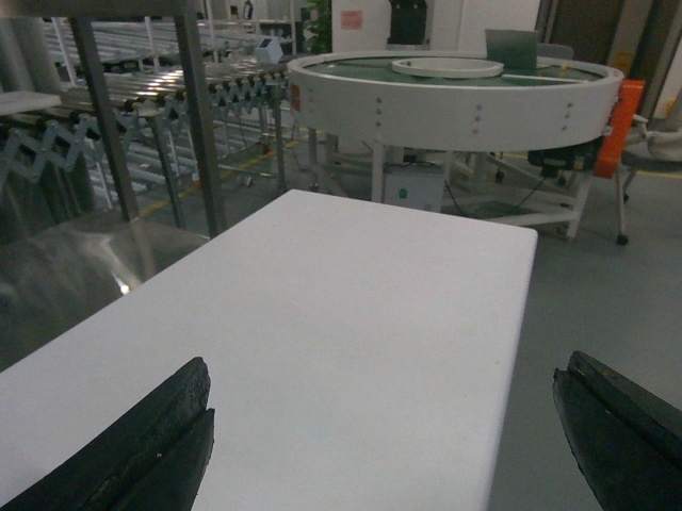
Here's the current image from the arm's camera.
farther from camera: point (342, 496) than point (400, 290)?
A. No
B. Yes
A
I'd like the distance from the camera to point (182, 478).
A. 40mm
B. 192mm
C. 423mm
D. 88mm
D
Calculate the distance from point (512, 361) to point (459, 373).
A. 67mm
B. 243mm
C. 464mm
D. 127mm
A
How far off is point (459, 373) from whoever took this picture?
A. 1441mm
B. 454mm
C. 809mm
B
In this picture, how far from the camera is point (572, 424)?
A. 416mm
B. 99mm
C. 48mm
D. 203mm
B
Checking: how far is point (125, 118) from my camera right now?
A. 1592mm
B. 772mm
C. 3285mm
A
Checking: how far is point (512, 361) from my camera right now?
A. 475mm
B. 1037mm
A
